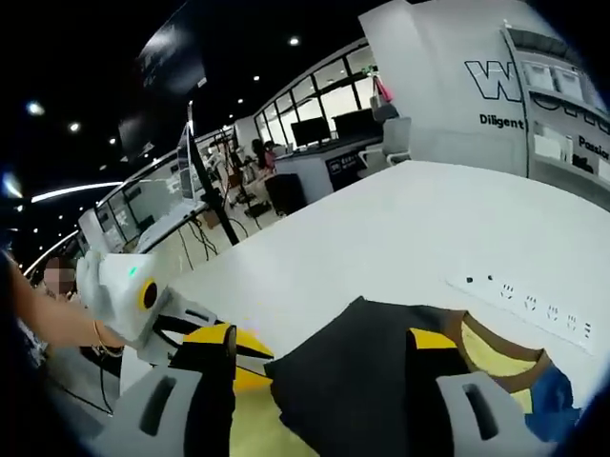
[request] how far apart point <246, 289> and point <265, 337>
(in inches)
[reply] A string stretched from point <246, 289> to point <265, 337> would measure 4.7 in.
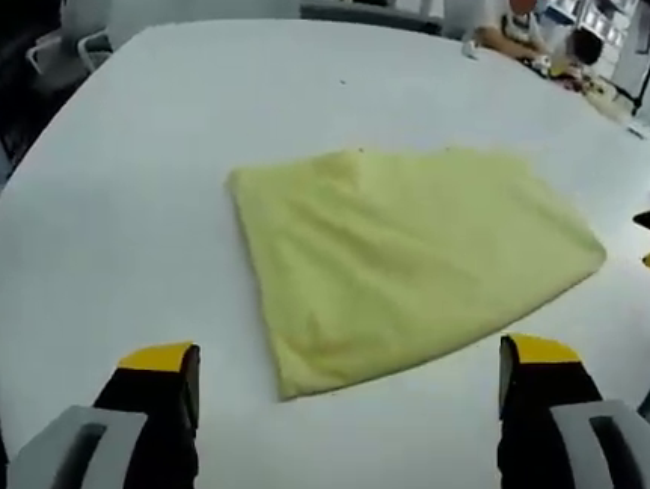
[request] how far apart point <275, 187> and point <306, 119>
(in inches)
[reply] A string stretched from point <275, 187> to point <306, 119> would measure 5.7 in.
